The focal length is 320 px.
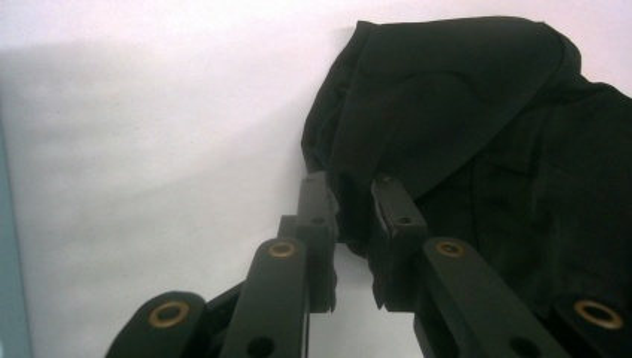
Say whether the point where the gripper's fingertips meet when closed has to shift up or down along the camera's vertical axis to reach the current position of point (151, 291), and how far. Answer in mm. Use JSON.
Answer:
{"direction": "down", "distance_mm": 35}

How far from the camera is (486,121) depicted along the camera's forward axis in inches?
6.88

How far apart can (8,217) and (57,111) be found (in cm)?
4.9

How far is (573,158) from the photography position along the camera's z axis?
183 millimetres

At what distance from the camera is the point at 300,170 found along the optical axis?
6.02 inches

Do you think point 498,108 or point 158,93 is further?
point 498,108

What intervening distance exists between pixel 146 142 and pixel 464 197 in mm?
156

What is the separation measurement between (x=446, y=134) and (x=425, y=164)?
0.071 ft

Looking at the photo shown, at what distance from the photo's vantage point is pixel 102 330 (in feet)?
0.367

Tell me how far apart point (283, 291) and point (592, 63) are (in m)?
0.305

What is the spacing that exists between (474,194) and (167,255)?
0.149 meters

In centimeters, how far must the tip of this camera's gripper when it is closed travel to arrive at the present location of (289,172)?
4.5

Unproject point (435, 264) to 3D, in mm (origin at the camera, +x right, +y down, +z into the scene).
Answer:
(24, 17, 66)

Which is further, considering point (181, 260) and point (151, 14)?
point (151, 14)

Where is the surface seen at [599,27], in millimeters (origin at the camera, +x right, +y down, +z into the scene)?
(235, -125, 266)

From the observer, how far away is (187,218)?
133mm

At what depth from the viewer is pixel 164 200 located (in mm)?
134

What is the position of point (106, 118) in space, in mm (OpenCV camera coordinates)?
(-92, -27, 141)

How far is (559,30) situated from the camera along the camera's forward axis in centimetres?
25.2

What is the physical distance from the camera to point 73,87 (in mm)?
143

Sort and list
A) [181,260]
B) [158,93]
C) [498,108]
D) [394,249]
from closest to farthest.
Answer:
[394,249] → [181,260] → [158,93] → [498,108]

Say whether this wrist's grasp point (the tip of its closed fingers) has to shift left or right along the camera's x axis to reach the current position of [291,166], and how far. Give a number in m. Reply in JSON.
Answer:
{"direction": "left", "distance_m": 0.021}

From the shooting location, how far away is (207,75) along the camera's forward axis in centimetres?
16.2

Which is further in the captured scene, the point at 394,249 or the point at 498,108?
the point at 498,108

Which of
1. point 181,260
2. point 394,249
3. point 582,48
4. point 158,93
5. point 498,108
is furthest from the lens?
point 582,48

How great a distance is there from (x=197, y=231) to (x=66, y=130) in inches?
2.78

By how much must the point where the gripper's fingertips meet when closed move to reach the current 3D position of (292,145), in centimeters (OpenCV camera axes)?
(-2.1, -2.4, 4.4)
